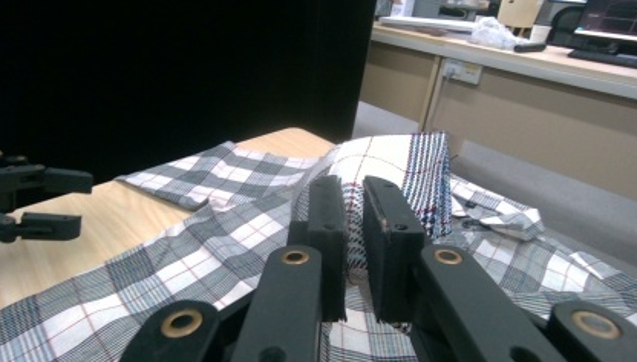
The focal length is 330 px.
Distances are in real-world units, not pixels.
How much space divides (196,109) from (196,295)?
1090 mm

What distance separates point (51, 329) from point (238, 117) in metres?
1.24

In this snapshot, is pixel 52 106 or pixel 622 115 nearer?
pixel 52 106

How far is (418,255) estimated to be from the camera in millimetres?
73

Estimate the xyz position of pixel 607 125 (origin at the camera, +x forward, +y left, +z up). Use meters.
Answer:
(1.223, -1.073, 0.208)

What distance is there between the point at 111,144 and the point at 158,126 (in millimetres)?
166

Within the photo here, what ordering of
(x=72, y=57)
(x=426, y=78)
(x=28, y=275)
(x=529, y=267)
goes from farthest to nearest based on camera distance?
(x=426, y=78), (x=72, y=57), (x=529, y=267), (x=28, y=275)

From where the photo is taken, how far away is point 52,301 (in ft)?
0.97

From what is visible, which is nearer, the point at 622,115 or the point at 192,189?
the point at 192,189

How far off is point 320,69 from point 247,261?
53.71 inches

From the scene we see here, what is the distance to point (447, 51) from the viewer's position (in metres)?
1.53

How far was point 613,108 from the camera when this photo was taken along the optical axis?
3.921 feet

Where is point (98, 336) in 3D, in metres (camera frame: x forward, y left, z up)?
(0.272, 0.180, -0.128)

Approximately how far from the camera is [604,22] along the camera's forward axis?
143.0 centimetres

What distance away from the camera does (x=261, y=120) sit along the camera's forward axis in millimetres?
1561

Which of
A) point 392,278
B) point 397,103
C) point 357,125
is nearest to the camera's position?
point 392,278

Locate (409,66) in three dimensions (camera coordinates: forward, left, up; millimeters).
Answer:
(1703, -468, 585)

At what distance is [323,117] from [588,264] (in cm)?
138.4

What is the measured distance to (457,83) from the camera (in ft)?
5.12

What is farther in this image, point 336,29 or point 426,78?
point 426,78

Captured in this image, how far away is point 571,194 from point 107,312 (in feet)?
7.70

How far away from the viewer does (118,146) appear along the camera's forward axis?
3.598ft

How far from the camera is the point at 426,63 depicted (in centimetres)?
163.5
